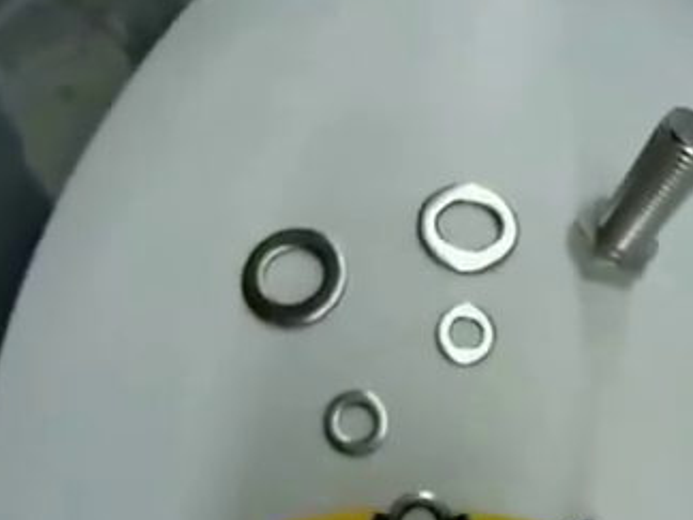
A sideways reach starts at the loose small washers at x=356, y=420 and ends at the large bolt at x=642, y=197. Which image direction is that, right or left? right
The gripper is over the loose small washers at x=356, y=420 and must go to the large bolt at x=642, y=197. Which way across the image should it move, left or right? right
